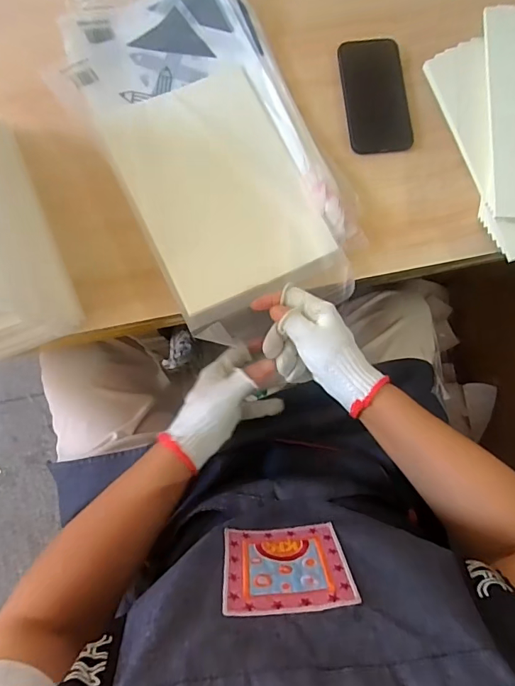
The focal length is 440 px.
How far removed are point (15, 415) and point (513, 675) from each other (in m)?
1.33

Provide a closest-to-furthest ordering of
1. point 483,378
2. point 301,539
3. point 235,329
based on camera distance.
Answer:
point 301,539 < point 235,329 < point 483,378

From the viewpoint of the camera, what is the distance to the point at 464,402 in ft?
3.73

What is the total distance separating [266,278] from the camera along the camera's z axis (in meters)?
0.49

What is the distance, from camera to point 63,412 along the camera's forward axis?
560mm

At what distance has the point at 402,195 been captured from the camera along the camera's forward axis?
532mm

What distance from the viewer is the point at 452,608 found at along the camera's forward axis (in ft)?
0.80

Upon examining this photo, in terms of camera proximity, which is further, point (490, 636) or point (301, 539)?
point (301, 539)

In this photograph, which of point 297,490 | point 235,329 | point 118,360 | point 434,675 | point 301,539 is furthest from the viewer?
point 118,360

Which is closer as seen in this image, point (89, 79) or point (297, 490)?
point (297, 490)

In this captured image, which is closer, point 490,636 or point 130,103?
point 490,636

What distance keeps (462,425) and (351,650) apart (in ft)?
3.46

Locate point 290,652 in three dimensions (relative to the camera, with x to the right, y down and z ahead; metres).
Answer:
(0.017, 0.163, 0.231)

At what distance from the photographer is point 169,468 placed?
424 mm

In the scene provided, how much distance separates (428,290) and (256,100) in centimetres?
81.8

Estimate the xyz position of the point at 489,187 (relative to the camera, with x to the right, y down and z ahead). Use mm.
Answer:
(255, -171, 483)

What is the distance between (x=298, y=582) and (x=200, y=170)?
0.43 meters

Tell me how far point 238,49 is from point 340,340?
0.38 metres

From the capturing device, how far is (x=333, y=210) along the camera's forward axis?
49.3 cm

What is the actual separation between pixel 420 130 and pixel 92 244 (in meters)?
0.42

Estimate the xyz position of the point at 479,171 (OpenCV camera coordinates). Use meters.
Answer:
(0.249, -0.193, 0.493)

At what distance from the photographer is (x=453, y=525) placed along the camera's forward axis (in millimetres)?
387

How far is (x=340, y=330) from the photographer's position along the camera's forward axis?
0.42 m
